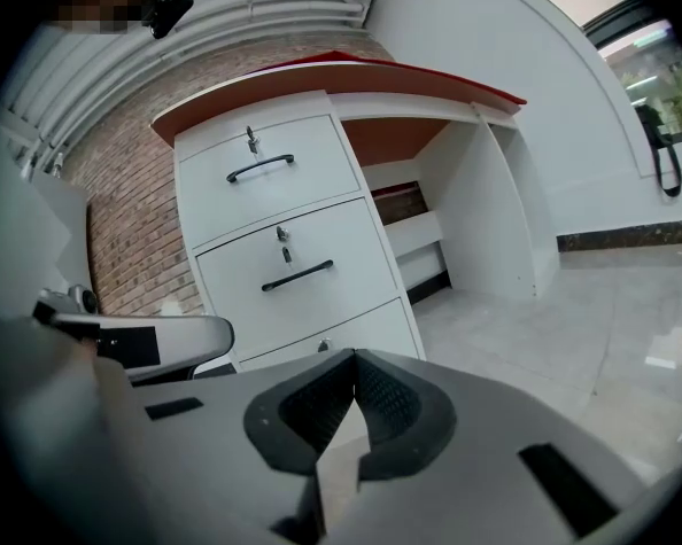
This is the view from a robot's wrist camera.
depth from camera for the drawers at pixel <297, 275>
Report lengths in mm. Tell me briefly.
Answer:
The camera sees the drawers at pixel <297, 275> at a depth of 253 millimeters.
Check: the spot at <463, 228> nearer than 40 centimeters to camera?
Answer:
No
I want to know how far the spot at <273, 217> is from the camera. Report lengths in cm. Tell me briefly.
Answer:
In camera coordinates, the spot at <273, 217> has a depth of 25.8 centimeters.
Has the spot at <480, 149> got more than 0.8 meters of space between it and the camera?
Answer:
No
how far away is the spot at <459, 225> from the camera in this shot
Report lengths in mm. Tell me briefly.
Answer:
The distance between the lens and the spot at <459, 225> is 646 millimeters.
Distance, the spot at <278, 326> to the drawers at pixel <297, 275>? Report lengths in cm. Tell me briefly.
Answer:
The straight-line distance between the spot at <278, 326> and the drawers at pixel <297, 275> is 8.9 centimeters.
